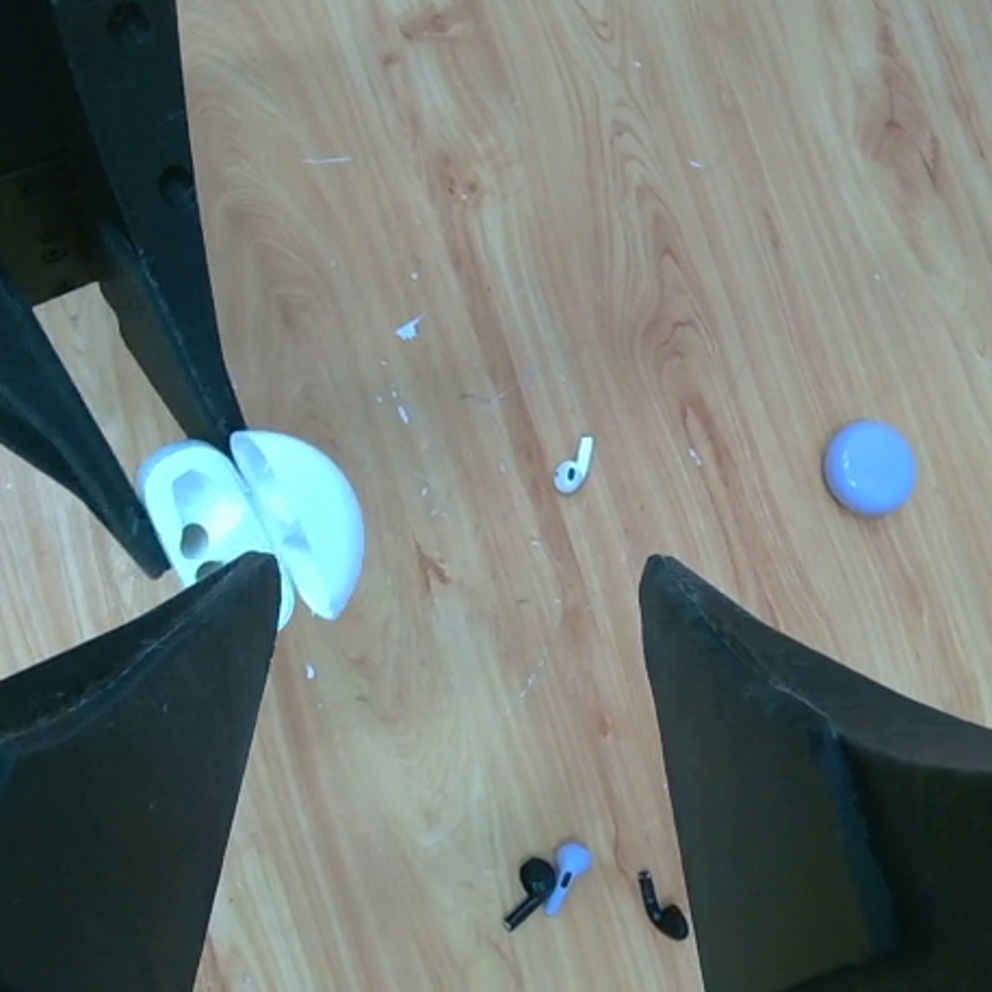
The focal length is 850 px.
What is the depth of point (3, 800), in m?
0.066
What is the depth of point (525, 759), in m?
0.390
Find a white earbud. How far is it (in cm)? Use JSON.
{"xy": [572, 468], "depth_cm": 41.1}
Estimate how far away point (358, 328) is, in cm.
40.5
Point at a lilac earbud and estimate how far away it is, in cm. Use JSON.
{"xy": [572, 860], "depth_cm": 37.8}
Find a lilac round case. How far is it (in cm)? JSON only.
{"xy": [869, 466], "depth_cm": 43.9}
